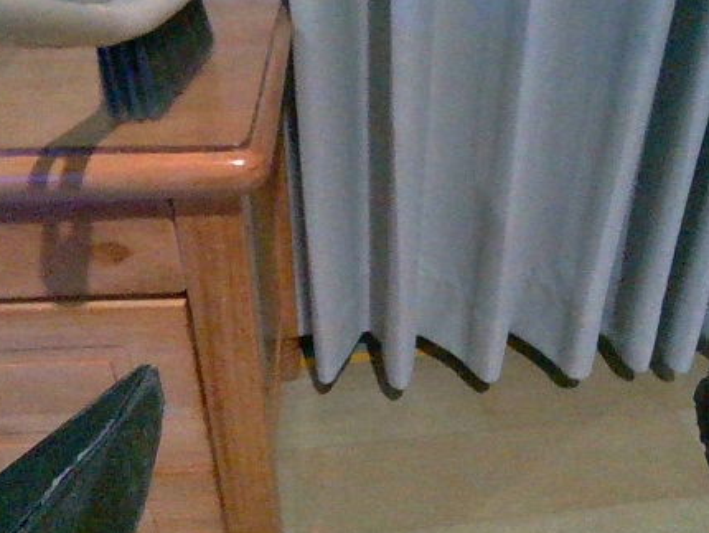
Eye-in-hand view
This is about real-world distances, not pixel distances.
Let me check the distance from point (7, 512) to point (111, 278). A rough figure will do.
Straight line: 33cm.
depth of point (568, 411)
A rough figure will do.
It's about 102cm away.
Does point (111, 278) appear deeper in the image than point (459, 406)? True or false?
False.
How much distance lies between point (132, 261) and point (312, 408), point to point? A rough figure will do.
That's roughly 68cm.
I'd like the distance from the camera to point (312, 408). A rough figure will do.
I'd estimate 102cm.
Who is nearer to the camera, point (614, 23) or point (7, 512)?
Point (7, 512) is closer to the camera.
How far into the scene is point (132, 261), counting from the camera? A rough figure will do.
About 38cm from the camera.
